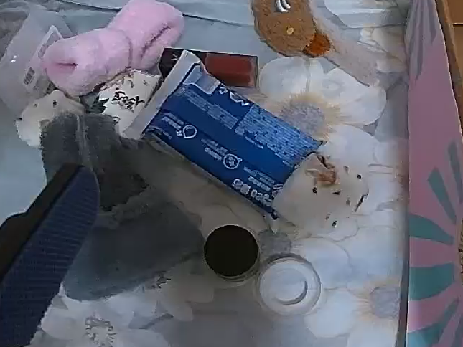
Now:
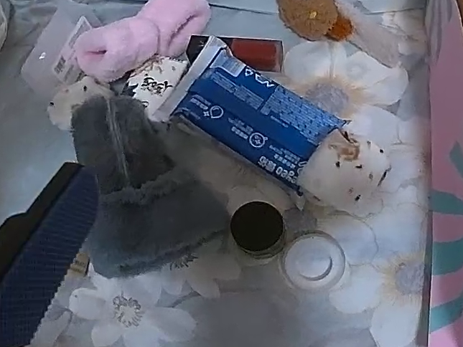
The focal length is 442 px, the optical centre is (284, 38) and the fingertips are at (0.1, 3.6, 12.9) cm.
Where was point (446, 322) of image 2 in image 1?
out of view
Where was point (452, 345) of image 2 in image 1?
out of view
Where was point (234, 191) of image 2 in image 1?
[207, 212]
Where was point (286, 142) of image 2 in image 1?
[261, 164]
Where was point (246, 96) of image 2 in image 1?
[220, 115]
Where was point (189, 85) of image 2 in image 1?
[162, 102]
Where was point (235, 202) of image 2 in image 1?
[208, 225]
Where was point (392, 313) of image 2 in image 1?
[367, 337]
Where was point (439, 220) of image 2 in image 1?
[417, 245]
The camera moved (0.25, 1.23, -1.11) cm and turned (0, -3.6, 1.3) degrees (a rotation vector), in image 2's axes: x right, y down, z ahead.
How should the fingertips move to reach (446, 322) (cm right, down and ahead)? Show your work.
In image 1: out of view, so can't triangulate
Depth ≈ 21.4 cm
Right of the camera ≈ 9.8 cm
Down from the camera ≈ 17.3 cm
From the fingertips = (right, down, depth) - fingertips = (9.8, 17.3, 21.4) - (0.1, 3.6, 12.9) = (9.7, 13.7, 8.5) cm
Would closing now pinch that exact spot? no
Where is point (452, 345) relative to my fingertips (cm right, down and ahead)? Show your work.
In image 1: out of view, so can't triangulate
Depth ≈ 20.3 cm
Right of the camera ≈ 10.1 cm
Down from the camera ≈ 18.5 cm
From the fingertips = (right, down, depth) - fingertips = (10.1, 18.5, 20.3) - (0.1, 3.6, 12.9) = (10.0, 14.9, 7.4) cm
Would closing now pinch that exact spot? no
